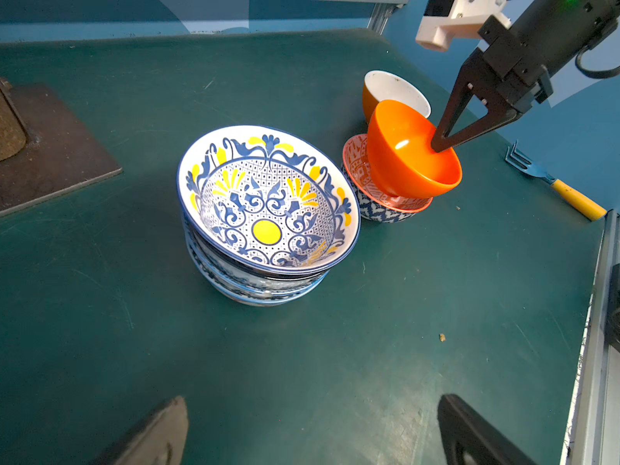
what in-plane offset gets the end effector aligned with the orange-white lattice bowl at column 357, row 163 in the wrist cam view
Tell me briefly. It needs 0.050 m to the right and 0.035 m up.
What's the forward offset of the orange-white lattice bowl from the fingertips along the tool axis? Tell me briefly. Close to 0.245 m.
